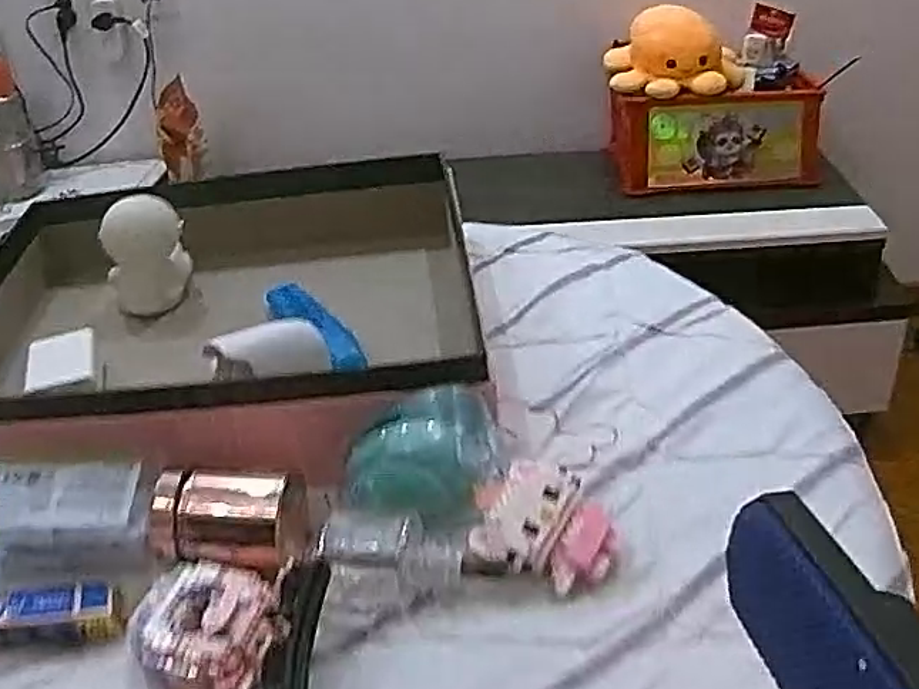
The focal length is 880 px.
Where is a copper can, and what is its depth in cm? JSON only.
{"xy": [241, 518], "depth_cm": 31.6}
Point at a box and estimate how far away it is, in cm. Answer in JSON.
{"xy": [740, 140], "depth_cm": 124.3}
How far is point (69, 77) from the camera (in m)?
1.543
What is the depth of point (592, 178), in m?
1.387
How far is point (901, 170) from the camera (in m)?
1.436
